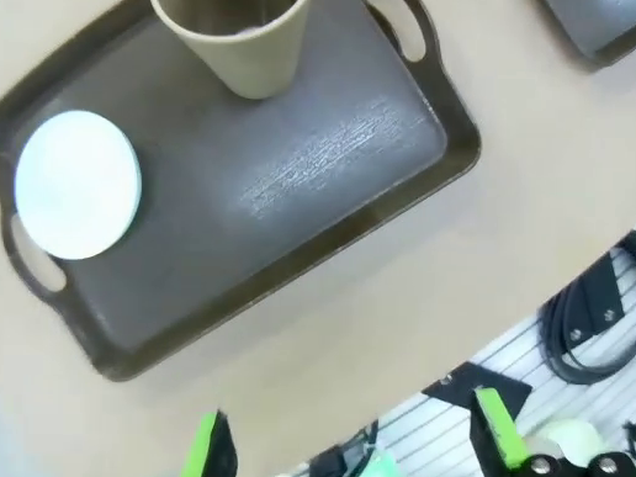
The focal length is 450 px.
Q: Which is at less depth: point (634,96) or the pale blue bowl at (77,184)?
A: The pale blue bowl at (77,184).
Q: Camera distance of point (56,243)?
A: 0.315 metres.
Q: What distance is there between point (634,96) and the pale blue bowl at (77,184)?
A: 0.545 metres.
